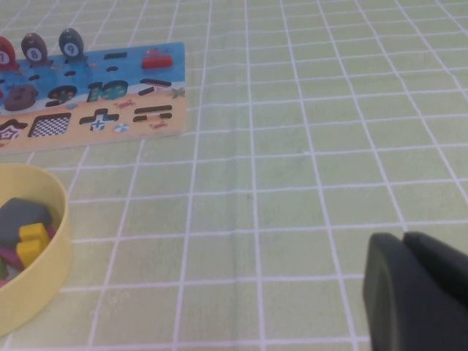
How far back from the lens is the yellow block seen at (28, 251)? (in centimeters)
26.2
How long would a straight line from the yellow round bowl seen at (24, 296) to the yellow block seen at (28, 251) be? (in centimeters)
2.9
